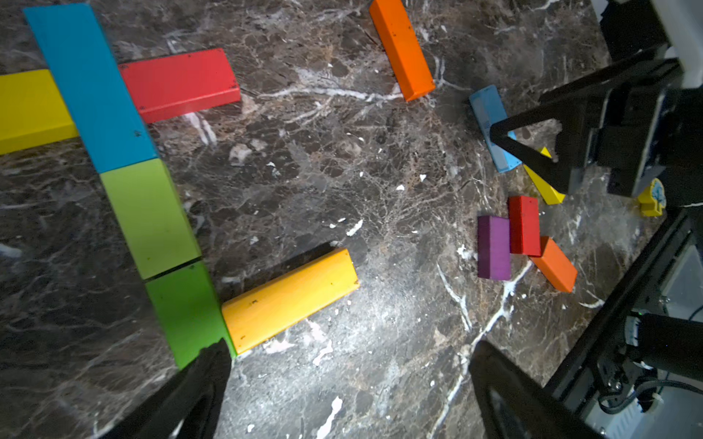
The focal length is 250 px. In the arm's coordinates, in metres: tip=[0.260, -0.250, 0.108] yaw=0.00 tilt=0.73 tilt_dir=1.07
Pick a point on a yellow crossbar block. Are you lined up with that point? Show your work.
Yellow crossbar block: at (269, 308)
Going straight down, the gripper lands at: (300, 310)
Error right in the image: about -0.020 m
Error up in the image: about 0.003 m
Image right, in the arm's axes = (cos(yaw), sin(yaw)) = (cos(0.00), sin(0.00)) = (1.000, 0.000)
Image up, in the arm's axes = (-sin(yaw), cos(yaw)) = (0.000, 1.000)
Move = error right * image right + error up * image up = -0.020 * (1.000, 0.000) + 0.003 * (0.000, 1.000) = (-0.020, 0.003) m
Target = tip + move = (0.260, -0.250) + (-0.020, 0.003) = (0.240, -0.247) m
Length of the move = sqrt((-0.020)^2 + 0.003^2) = 0.02022 m
Lined up (within 0.02 m)? 0.02022 >= 0.02, so no
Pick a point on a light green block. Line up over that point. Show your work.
Light green block: at (140, 188)
Going straight down, the gripper lands at: (300, 310)
Error right in the image: about -0.094 m
Error up in the image: about 0.071 m
Image right, in the arm's axes = (cos(yaw), sin(yaw)) = (cos(0.00), sin(0.00)) = (1.000, 0.000)
Image up, in the arm's axes = (-sin(yaw), cos(yaw)) = (0.000, 1.000)
Move = error right * image right + error up * image up = -0.094 * (1.000, 0.000) + 0.071 * (0.000, 1.000) = (-0.094, 0.071) m
Target = tip + move = (0.260, -0.250) + (-0.094, 0.071) = (0.166, -0.179) m
Length of the move = sqrt((-0.094)^2 + 0.071^2) = 0.118 m
Lined up before moving (within 0.02 m)? 0.118 >= 0.02, so no
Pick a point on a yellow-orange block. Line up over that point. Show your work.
Yellow-orange block: at (408, 66)
Going straight down, the gripper lands at: (300, 310)
Error right in the image: about 0.094 m
Error up in the image: about 0.194 m
Image right, in the arm's axes = (cos(yaw), sin(yaw)) = (cos(0.00), sin(0.00)) = (1.000, 0.000)
Image up, in the arm's axes = (-sin(yaw), cos(yaw)) = (0.000, 1.000)
Move = error right * image right + error up * image up = 0.094 * (1.000, 0.000) + 0.194 * (0.000, 1.000) = (0.094, 0.194) m
Target = tip + move = (0.260, -0.250) + (0.094, 0.194) = (0.354, -0.056) m
Length of the move = sqrt(0.094^2 + 0.194^2) = 0.216 m
Lined up before moving (within 0.02 m)? 0.216 >= 0.02, so no
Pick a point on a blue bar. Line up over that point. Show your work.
Blue bar: at (67, 29)
Going straight down, the gripper lands at: (300, 310)
Error right in the image: about -0.134 m
Error up in the image: about 0.151 m
Image right, in the arm's axes = (cos(yaw), sin(yaw)) = (cos(0.00), sin(0.00)) = (1.000, 0.000)
Image up, in the arm's axes = (-sin(yaw), cos(yaw)) = (0.000, 1.000)
Move = error right * image right + error up * image up = -0.134 * (1.000, 0.000) + 0.151 * (0.000, 1.000) = (-0.134, 0.151) m
Target = tip + move = (0.260, -0.250) + (-0.134, 0.151) = (0.126, -0.099) m
Length of the move = sqrt((-0.134)^2 + 0.151^2) = 0.202 m
Lined up before moving (within 0.02 m)? 0.202 >= 0.02, so no
